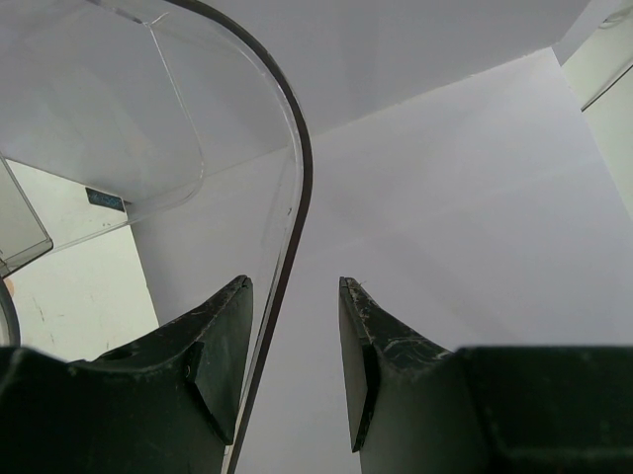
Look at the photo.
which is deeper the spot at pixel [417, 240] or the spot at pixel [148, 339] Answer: spot at pixel [417, 240]
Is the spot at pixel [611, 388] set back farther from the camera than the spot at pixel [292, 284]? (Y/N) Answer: N.
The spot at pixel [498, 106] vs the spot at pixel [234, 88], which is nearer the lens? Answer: spot at pixel [234, 88]
